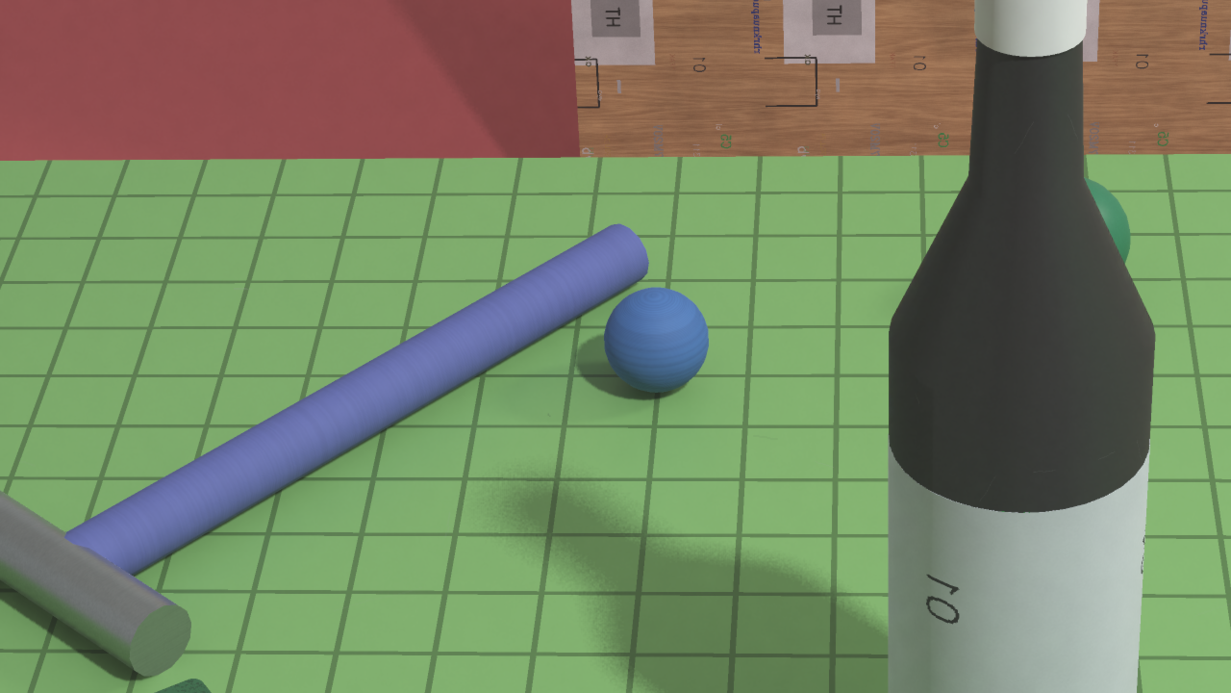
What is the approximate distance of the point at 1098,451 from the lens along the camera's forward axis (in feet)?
3.08

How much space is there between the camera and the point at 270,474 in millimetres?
1210

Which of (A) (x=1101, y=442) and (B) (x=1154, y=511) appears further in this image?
(B) (x=1154, y=511)

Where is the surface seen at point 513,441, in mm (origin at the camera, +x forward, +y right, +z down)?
(1248, -38, 35)

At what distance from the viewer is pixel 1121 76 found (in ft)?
8.40

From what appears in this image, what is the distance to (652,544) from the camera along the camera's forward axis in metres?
1.19

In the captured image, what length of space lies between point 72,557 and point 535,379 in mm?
211

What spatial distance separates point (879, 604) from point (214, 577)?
0.24m

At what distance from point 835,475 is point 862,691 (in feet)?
0.41

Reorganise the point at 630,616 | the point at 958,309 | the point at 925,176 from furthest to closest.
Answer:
1. the point at 925,176
2. the point at 630,616
3. the point at 958,309

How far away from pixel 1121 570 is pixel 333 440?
0.36 m

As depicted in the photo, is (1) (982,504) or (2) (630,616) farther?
(2) (630,616)

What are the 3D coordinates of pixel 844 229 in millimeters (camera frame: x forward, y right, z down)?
(1364, 94, -48)

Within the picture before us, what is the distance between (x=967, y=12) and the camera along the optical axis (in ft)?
8.33

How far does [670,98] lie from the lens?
2596 mm

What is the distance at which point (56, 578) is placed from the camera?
115.2cm

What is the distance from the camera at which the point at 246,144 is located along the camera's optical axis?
113.38 inches
